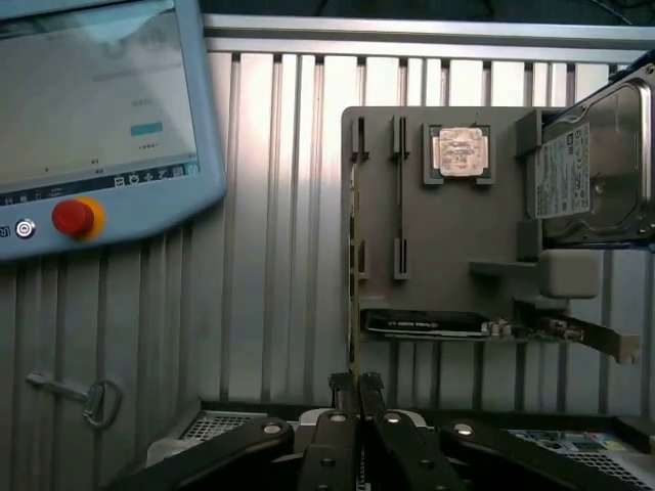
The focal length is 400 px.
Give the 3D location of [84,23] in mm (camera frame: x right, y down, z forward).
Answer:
(-214, -202, 353)

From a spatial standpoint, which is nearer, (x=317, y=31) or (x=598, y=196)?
(x=598, y=196)

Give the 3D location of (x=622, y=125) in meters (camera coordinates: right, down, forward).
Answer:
(0.181, -0.077, 0.244)

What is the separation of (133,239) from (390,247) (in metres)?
0.23

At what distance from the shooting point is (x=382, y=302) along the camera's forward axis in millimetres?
352

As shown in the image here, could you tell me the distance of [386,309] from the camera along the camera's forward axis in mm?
331

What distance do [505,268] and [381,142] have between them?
0.519ft

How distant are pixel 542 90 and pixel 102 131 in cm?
40.5

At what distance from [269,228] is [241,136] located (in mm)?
91

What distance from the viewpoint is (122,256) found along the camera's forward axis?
14.94 inches

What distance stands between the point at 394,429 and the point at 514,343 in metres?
0.32

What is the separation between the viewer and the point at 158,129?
34.9cm

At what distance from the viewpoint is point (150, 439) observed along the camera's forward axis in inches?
14.77

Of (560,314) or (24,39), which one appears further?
(24,39)

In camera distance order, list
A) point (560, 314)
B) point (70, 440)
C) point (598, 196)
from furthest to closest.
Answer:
point (70, 440) → point (560, 314) → point (598, 196)

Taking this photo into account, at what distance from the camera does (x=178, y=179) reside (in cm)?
34.2

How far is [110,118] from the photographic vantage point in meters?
0.35

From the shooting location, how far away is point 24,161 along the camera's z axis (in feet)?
1.15

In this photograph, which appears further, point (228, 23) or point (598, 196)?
point (228, 23)

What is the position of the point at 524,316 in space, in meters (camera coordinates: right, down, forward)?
(0.174, 0.058, 0.352)

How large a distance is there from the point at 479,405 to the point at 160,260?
0.33 metres

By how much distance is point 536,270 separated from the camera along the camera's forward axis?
0.25 m

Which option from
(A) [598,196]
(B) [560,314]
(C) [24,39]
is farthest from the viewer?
(C) [24,39]
